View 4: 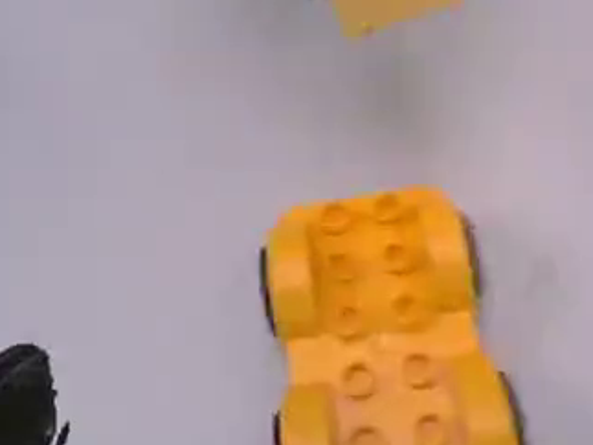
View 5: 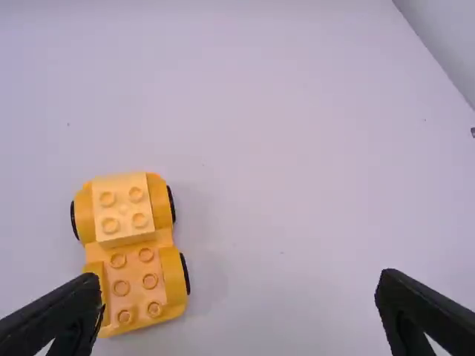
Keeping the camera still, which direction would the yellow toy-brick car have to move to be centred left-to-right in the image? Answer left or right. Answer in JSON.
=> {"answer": "right"}
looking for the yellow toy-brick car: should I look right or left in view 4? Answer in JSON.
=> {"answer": "right"}
